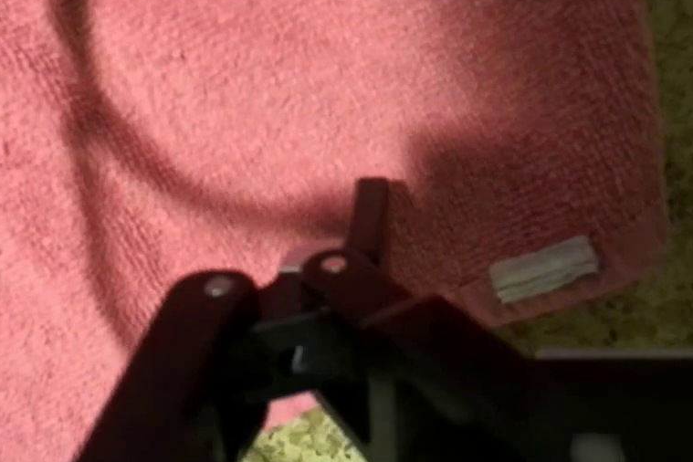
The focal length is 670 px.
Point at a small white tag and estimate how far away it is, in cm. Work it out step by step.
Location: (545, 270)
Edge pixels: (538, 250), (552, 292)
Size in the image = √((552 − 538)² + (292 − 250)²) = 44 px
Physical size ≈ 1.0 cm
Depth = focal length × physical size / size in the image = 670 × 1.0 / 44 = 15.2 cm
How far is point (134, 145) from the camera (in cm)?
17.1
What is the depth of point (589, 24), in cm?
16.1
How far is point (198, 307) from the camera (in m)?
0.103
